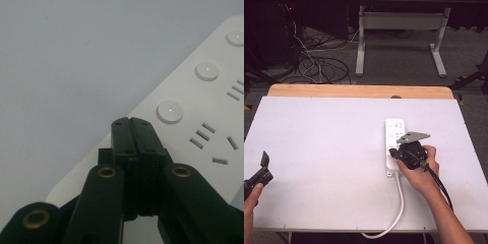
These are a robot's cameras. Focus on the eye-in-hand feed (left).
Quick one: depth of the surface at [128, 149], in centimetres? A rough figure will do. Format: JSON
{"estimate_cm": 8}

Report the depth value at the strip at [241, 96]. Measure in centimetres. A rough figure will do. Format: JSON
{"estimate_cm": 14}

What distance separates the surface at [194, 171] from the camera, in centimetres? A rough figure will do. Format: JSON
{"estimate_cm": 7}

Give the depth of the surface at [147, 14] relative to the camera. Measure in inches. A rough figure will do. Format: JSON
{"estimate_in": 9}

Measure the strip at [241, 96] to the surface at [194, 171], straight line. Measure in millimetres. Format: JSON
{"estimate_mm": 93}

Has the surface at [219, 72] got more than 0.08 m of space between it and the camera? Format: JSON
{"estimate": true}

